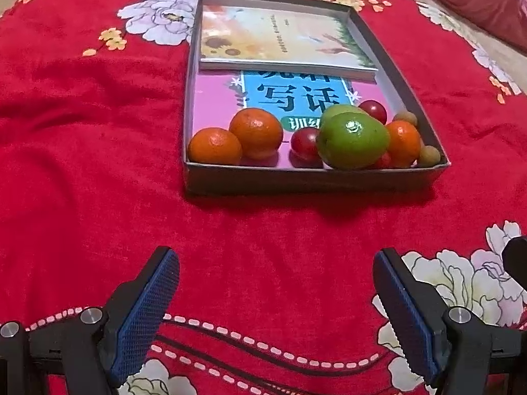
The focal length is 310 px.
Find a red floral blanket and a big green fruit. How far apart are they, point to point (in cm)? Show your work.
Red floral blanket: at (44, 186), depth ≈ 19.4 cm
Big green fruit: at (351, 140), depth ≈ 21.4 cm
Gap across the image ≈ 23.5 cm
Depth gap = 21.4 − 19.4 = 2.0 cm
Straight-line distance = √(gap across the image² + depth gap²) = √(23.5² + 2.0²) = 23.6 cm
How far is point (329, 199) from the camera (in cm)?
24.7
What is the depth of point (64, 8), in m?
0.33
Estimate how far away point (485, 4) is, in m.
0.57
